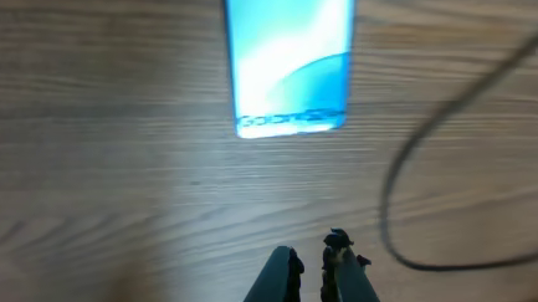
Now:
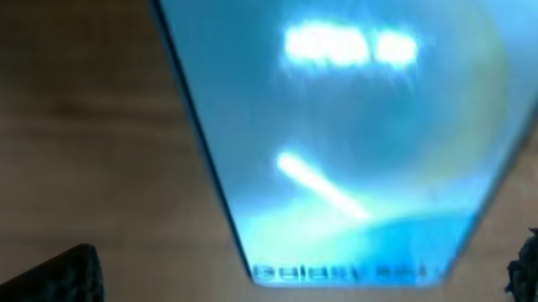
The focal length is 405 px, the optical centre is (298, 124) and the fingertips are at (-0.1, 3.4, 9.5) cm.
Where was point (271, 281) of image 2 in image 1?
[248, 130]
